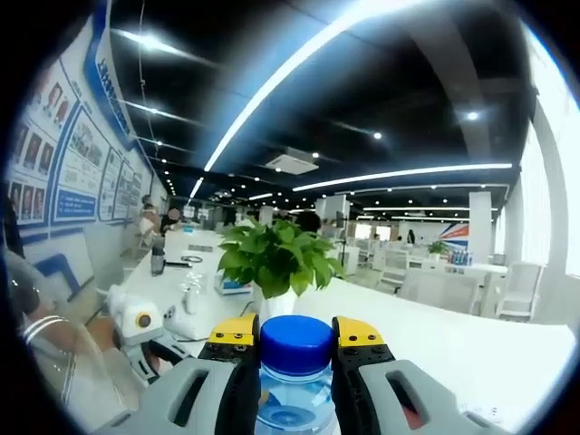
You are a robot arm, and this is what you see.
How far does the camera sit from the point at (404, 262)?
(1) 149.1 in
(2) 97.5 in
(2) 97.5 in
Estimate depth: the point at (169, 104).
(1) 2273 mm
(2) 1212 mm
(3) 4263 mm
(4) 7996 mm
(1) 2273 mm
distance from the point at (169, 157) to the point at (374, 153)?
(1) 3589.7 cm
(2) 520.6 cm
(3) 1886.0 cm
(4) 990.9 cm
(2) 520.6 cm
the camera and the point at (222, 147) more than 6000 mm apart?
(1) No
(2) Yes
(1) No
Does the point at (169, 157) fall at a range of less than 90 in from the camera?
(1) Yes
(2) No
(2) No
